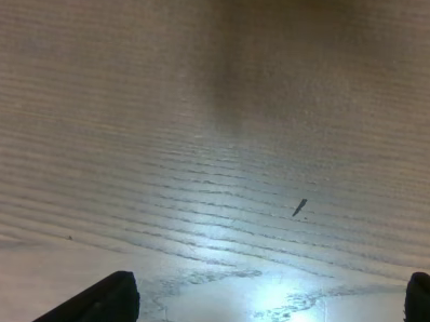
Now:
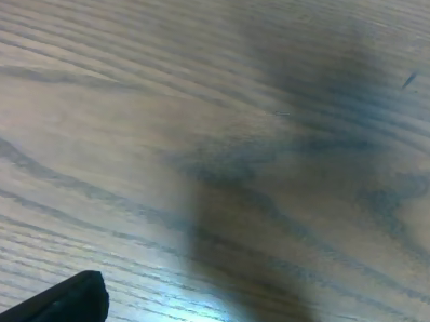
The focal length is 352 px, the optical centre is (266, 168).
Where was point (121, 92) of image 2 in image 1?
[28, 250]
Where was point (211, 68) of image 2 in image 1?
[105, 218]
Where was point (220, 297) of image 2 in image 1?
out of view
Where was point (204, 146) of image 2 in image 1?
hidden
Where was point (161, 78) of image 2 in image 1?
[61, 233]
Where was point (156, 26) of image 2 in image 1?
[40, 180]
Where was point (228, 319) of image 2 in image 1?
out of view
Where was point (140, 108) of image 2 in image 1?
[50, 263]
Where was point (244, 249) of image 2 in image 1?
out of view
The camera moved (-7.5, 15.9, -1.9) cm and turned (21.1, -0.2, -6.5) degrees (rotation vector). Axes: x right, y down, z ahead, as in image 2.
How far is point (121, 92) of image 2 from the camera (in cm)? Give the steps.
In image 1: (28, 250)
Lens distortion: small
With the camera's turn undone = (28, 250) rotated by (-21.1, 0.2, 6.5) degrees = (-25, 372)
Shift in y = 372 - 92 = 280 px
Pixels from centre = 372 - 168 = 204 px
Depth = (focal length × move down - pixels from centre × move ahead) / shift = (352 × 15.9 - 204 × (-1.9)) / 280 = (5596.8 - (-387.6)) / 280 = 5984.4 / 280 = 21.4 cm
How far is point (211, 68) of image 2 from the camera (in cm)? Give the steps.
In image 1: (105, 218)
Lens distortion: small
With the camera's turn undone = (105, 218) rotated by (-21.1, 0.2, 6.5) degrees = (74, 342)
Shift in y = 342 - 68 = 274 px
Pixels from centre = 342 - 168 = 174 px
Depth = (focal length × move down - pixels from centre × move ahead) / shift = (352 × 15.9 - 174 × (-1.9)) / 274 = (5596.8 - (-330.6)) / 274 = 5927.4 / 274 = 21.6 cm
